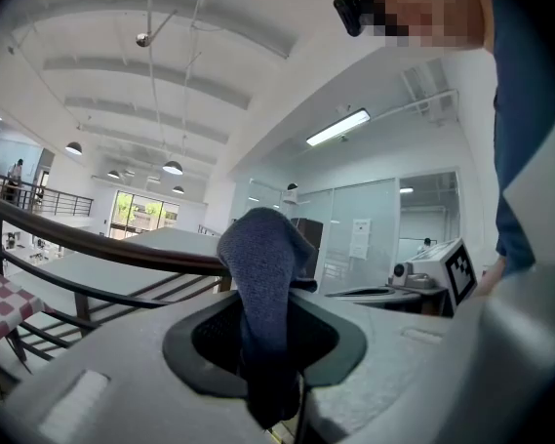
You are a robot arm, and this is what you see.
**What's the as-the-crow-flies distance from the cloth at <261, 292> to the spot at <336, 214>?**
Around 10.3 feet.

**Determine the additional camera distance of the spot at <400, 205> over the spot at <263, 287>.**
Around 6.3 feet.

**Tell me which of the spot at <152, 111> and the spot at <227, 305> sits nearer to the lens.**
The spot at <227, 305>.

